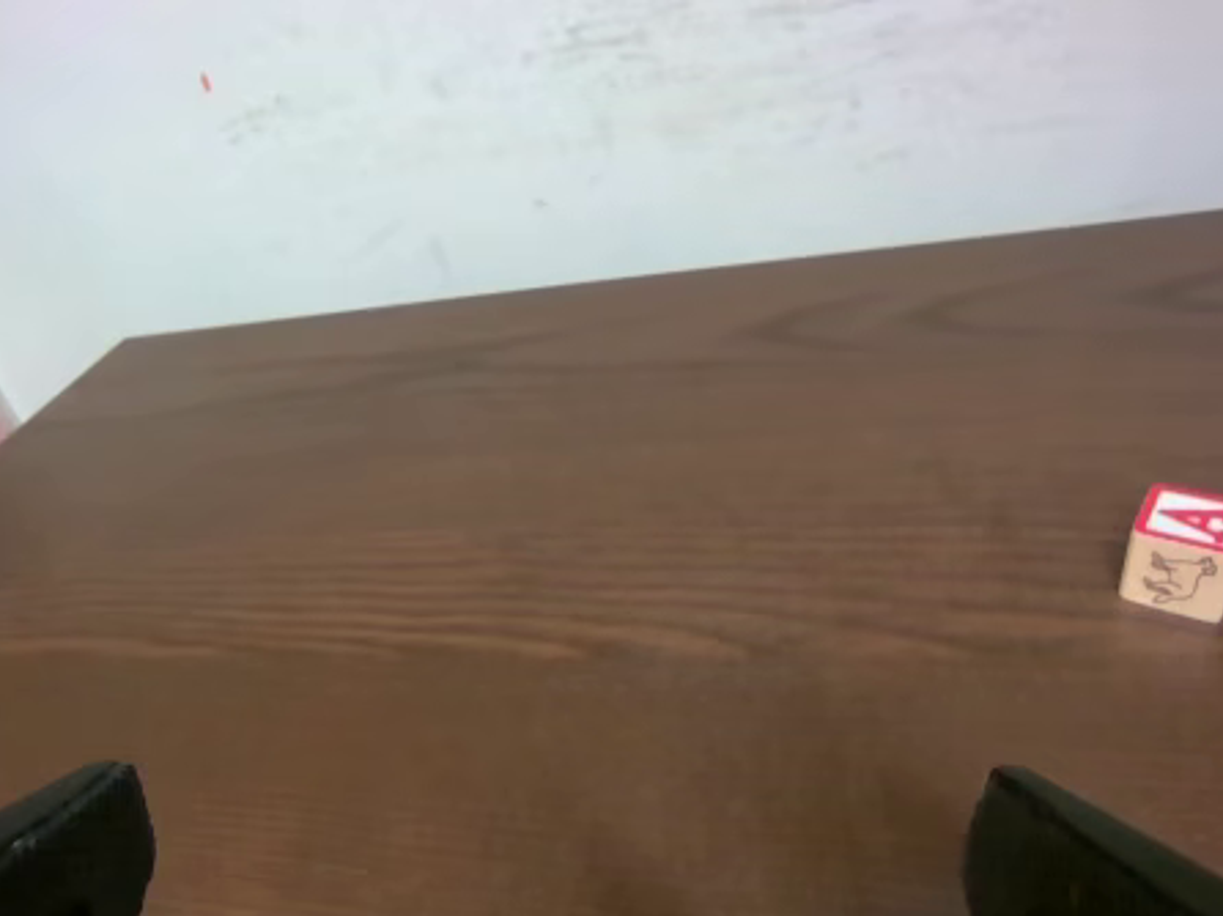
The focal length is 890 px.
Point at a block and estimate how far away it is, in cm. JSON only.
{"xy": [1191, 525], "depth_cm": 28.5}
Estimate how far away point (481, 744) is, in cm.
31.3
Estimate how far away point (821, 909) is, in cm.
24.2
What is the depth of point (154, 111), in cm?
65.8
